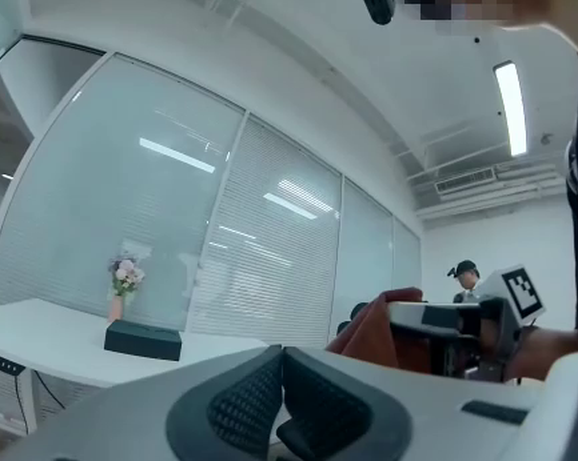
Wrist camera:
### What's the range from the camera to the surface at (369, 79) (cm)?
196.7

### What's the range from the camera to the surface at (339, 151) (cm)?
206.5

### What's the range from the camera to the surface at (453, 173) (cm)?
281.8

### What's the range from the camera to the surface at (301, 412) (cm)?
7.8

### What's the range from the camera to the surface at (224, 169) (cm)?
126.6

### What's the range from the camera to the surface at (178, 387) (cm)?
5.5

